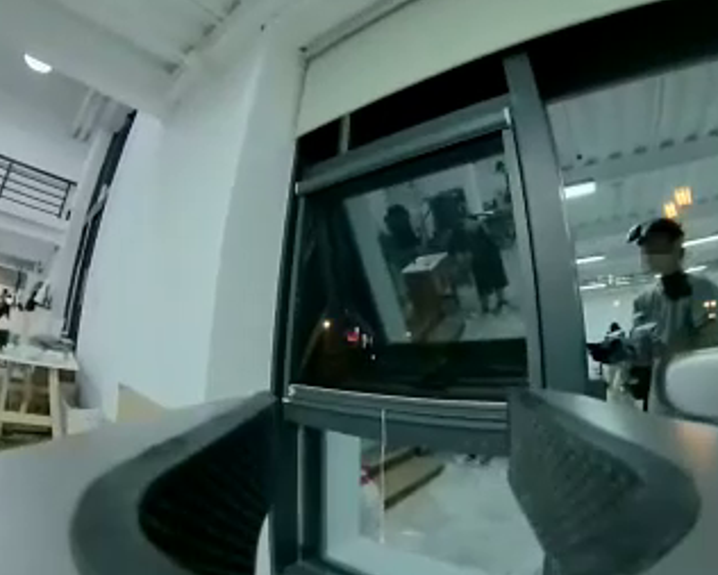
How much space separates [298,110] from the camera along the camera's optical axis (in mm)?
1317

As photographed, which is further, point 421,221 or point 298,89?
point 298,89

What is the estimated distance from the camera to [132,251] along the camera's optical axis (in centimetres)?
172.1

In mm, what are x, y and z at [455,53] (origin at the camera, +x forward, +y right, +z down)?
(852, 286, -701)

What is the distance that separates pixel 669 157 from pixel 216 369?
11.877 ft

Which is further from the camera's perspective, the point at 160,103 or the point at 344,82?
the point at 160,103

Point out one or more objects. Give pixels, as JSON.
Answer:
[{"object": "dark-framed window", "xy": [414, 303]}]

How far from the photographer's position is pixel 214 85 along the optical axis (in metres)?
1.478

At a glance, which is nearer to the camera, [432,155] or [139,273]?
[432,155]

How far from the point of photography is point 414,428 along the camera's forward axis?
0.860 m

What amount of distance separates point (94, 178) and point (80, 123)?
111.8 centimetres

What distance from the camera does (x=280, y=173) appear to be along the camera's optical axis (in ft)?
4.104

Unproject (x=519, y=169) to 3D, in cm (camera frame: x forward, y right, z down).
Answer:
(75.6, 39.7, -28.6)

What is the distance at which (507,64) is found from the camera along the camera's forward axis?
0.779 meters

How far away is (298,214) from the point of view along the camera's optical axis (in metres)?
1.264

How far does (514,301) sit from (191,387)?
3.201ft

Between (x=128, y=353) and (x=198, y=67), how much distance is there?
5.095ft

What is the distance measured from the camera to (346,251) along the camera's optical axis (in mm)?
1136
